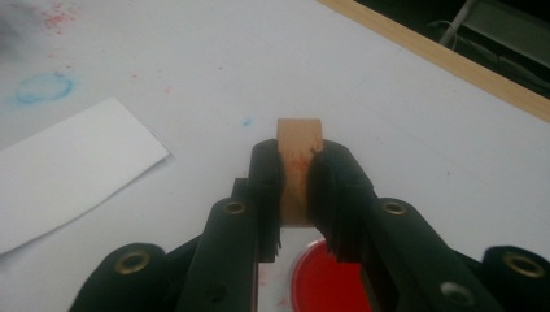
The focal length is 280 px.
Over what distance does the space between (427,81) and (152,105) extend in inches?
13.15

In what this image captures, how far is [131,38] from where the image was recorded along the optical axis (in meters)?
0.345

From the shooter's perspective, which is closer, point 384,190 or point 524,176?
point 384,190

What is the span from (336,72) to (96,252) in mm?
307

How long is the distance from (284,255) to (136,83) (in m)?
0.234

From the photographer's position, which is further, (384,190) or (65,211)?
(384,190)

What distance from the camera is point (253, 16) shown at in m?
0.405

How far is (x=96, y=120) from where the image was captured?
0.266 m

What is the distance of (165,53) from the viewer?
33.4 cm

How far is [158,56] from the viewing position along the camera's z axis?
0.330m

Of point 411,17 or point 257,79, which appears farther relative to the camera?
point 411,17

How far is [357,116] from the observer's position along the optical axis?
30.9 centimetres

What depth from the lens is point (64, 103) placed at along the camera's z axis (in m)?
0.275

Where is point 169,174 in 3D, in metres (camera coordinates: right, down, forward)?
(-0.090, 0.016, 0.241)

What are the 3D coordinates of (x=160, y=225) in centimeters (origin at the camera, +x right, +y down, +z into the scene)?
(-8.8, 5.3, 21.5)

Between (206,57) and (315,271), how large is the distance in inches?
10.54

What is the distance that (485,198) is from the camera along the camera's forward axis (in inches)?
10.48

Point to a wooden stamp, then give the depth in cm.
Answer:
[298, 147], 10.6 cm
